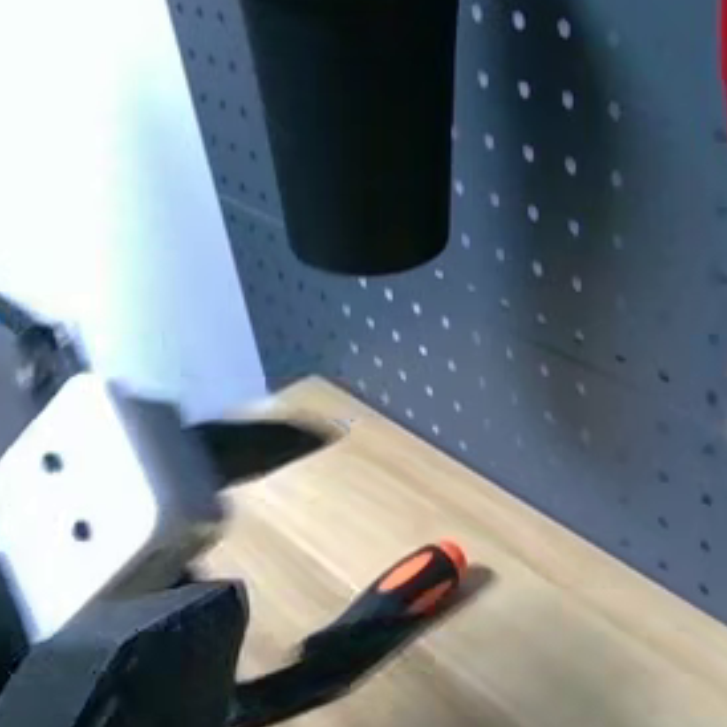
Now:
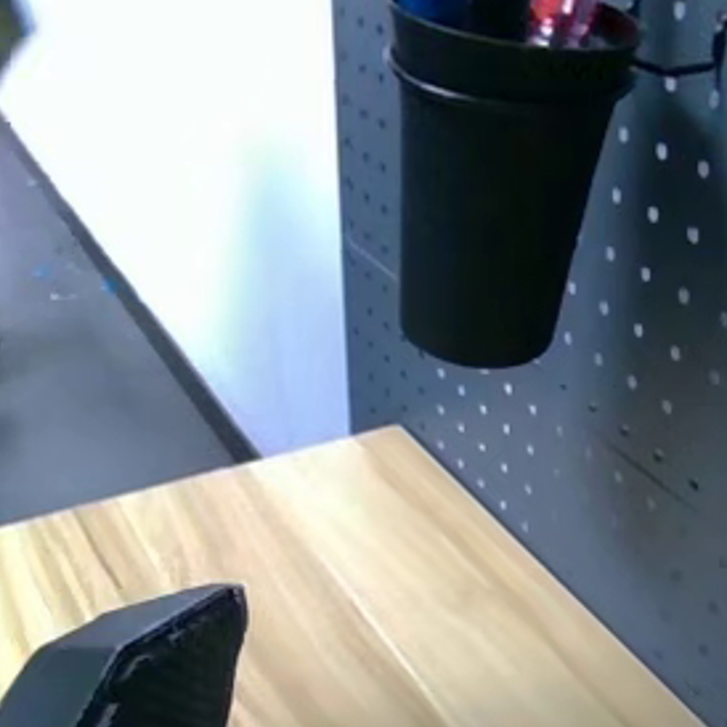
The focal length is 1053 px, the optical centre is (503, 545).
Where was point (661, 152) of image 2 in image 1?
[519, 22]
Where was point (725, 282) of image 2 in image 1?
[609, 141]
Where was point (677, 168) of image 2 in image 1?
[538, 34]
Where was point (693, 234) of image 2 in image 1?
[568, 99]
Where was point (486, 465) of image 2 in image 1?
[411, 393]
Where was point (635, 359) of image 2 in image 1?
[536, 244]
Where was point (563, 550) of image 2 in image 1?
[506, 460]
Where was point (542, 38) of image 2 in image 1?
out of view
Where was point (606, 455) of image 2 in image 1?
[527, 351]
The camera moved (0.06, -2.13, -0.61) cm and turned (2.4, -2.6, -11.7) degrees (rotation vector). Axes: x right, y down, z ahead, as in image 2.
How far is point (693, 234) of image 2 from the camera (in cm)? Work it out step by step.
Match in image 1: (568, 99)
Lens distortion: small
Corrected for the turn = (568, 99) rotated by (-2.4, 2.6, 11.7) degrees = (698, 174)
Shift in y = 174 − 234 = -60 px
Pixels from centre = 174 − 545 = -371 px
Depth = (focal length × move down − pixels from centre × move ahead) ÷ shift = (1053 × (-2.13) − (-371) × (-0.61)) ÷ (-60) = (-2242.89 − 226.31) ÷ (-60) = -2469.2 ÷ (-60) = 41.2 cm
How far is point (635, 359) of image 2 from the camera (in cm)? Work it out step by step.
Match in image 1: (536, 244)
Lens distortion: small
Corrected for the turn = (536, 244) rotated by (-2.4, 2.6, 11.7) degrees = (639, 307)
Shift in y = 307 − 359 = -52 px
Pixels from centre = 307 − 545 = -238 px
Depth = (focal length × move down − pixels from centre × move ahead) ÷ shift = (1053 × (-2.13) − (-238) × (-0.61)) ÷ (-52) = (-2242.89 − 145.18) ÷ (-52) = -2388.07 ÷ (-52) = 45.9 cm
